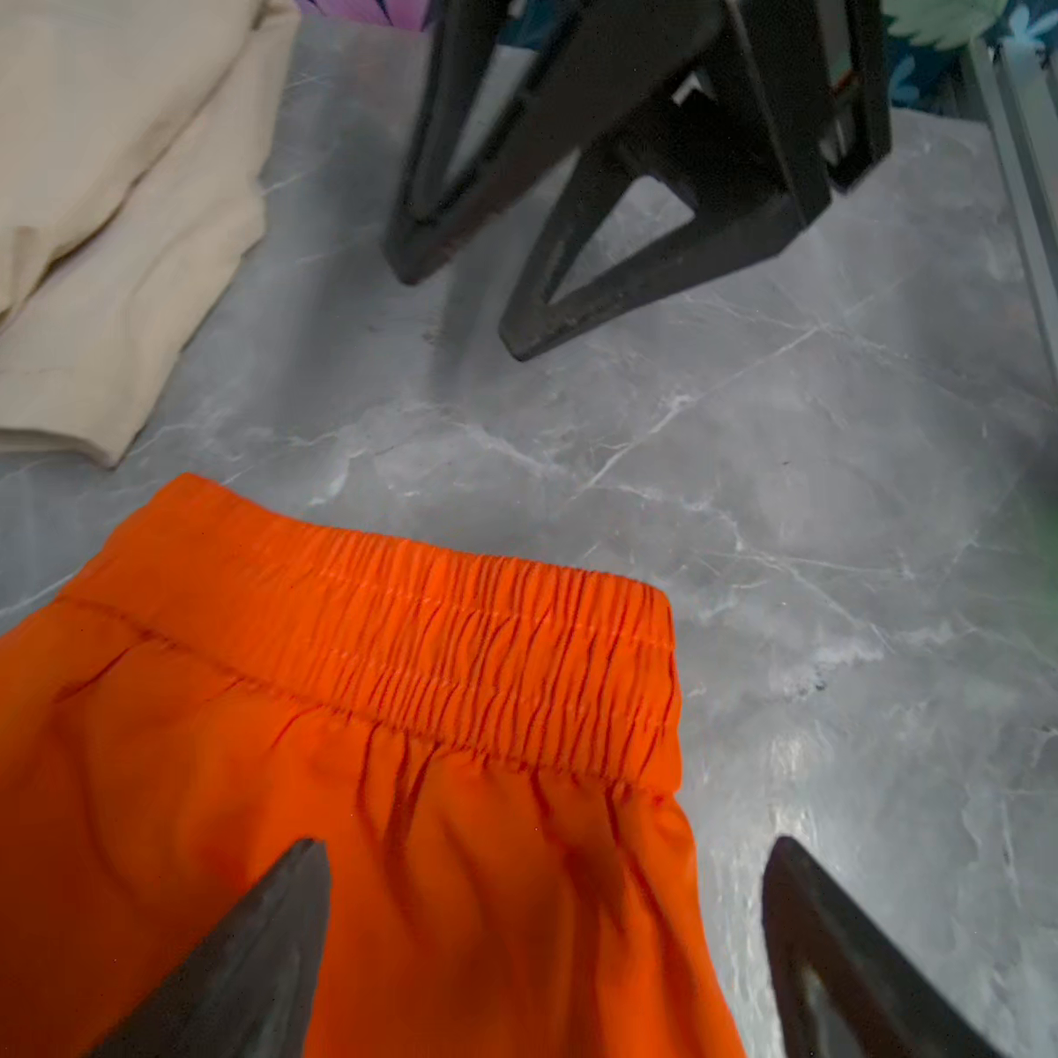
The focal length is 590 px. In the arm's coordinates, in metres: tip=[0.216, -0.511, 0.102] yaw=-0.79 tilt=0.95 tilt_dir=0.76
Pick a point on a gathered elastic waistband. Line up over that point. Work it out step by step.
Gathered elastic waistband: pixel (510, 659)
Spot straight below the gripper: (539, 873)
Error right in the picture ≈ -0.008 m
Error up in the picture ≈ 0.045 m
Picture right, in the arm's axes = (cos(yaw), sin(yaw)) = (cos(-0.79), sin(-0.79)) = (0.704, -0.710)
Picture up, in the arm's axes = (-sin(yaw), cos(yaw)) = (0.710, 0.704)
Move = error right × picture right + error up × picture up = -0.008 × (0.704, -0.710) + 0.045 × (0.710, 0.704) = (0.026, 0.037) m
Goal = tip + move = (0.216, -0.511) + (0.026, 0.037) = (0.242, -0.474) m
Distance to move = √(0.026² + 0.037²) = 0.045 m
Lined up before the move (within 0.02 m)? 0.045 ≥ 0.02, so no
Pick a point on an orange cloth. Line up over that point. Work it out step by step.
Orange cloth: pixel (269, 681)
Spot straight below the gripper: (539, 873)
Error right in the picture ≈ -0.070 m
Error up in the picture ≈ 0.041 m
Picture right, in the arm's axes = (cos(yaw), sin(yaw)) = (cos(-0.79), sin(-0.79)) = (0.704, -0.710)
Picture up, in the arm's axes = (-sin(yaw), cos(yaw)) = (0.710, 0.704)
Move = error right × picture right + error up × picture up = -0.070 × (0.704, -0.710) + 0.041 × (0.710, 0.704) = (-0.020, 0.079) m
Goal = tip + move = (0.216, -0.511) + (-0.020, 0.079) = (0.196, -0.432) m
Distance to move = √((-0.020)² + 0.079²) = 0.081 m
Lined up before the move (within 0.02 m)? 0.081 ≥ 0.02, so no
